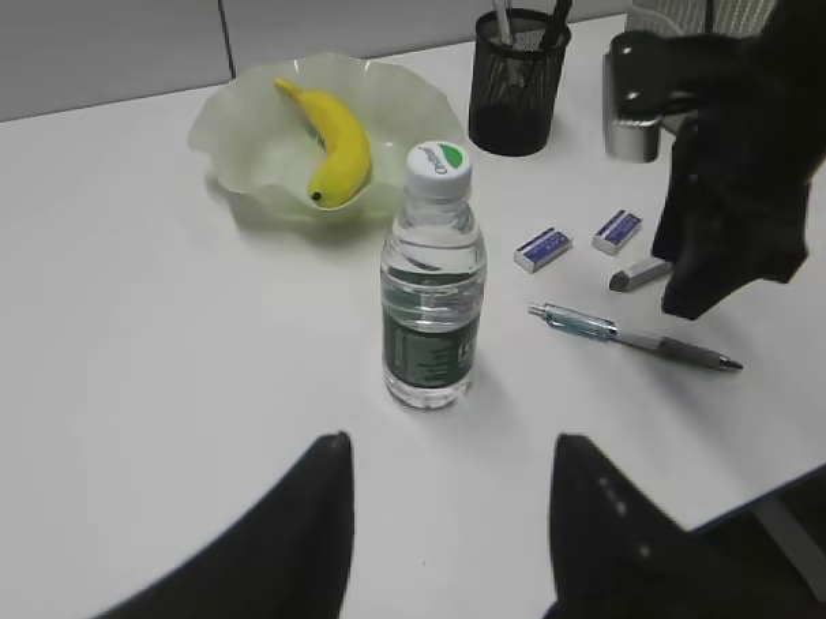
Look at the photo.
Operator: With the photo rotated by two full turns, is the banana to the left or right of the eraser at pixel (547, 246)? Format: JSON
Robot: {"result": "left"}
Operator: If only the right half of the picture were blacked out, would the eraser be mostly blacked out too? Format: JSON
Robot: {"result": "yes"}
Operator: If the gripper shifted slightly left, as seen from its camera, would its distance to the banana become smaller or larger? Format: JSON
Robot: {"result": "smaller"}
